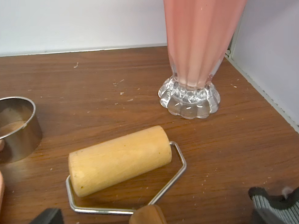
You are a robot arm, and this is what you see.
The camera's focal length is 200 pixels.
Question: Relative to the hand, does the vase at column 190, row 95 fall on the left or right?
Answer: right

Question: Please find the distance between the roller at column 120, row 161 and the gripper's fingertips. In cm, please. Leave out the unit.
Answer: 9.7

Question: Tell me whether the jaws would still fall short of the vase at column 190, row 95 once pushed 13 centimetres along their axis. Return a boolean.
Answer: true

